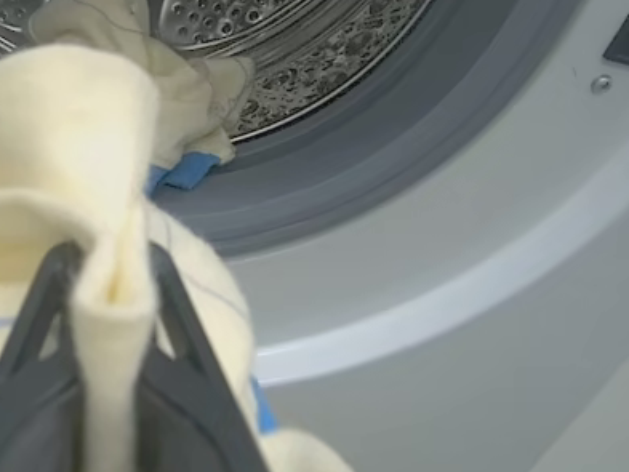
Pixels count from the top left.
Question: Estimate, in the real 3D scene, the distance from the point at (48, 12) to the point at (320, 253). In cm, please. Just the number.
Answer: 18.9

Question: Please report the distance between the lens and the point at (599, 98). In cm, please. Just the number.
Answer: 38.2

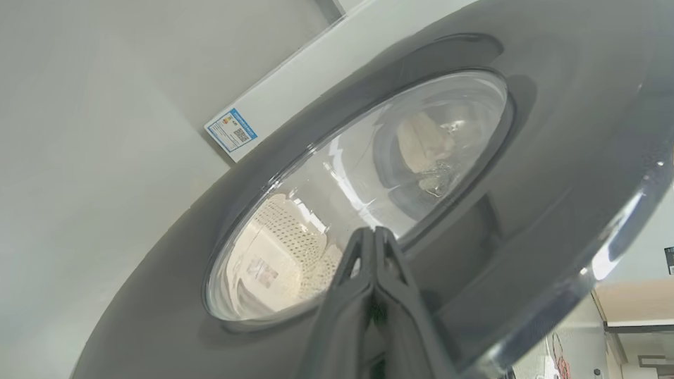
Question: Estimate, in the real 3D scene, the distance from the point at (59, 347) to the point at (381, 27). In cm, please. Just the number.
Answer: 64.1

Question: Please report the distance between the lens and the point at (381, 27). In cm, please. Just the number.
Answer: 44.7

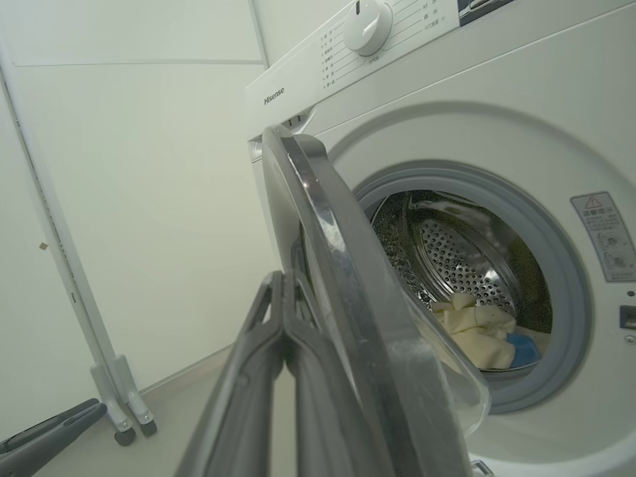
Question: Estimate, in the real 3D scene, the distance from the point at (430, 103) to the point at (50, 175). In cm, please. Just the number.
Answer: 108.8

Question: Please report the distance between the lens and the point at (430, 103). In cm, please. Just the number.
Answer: 34.0

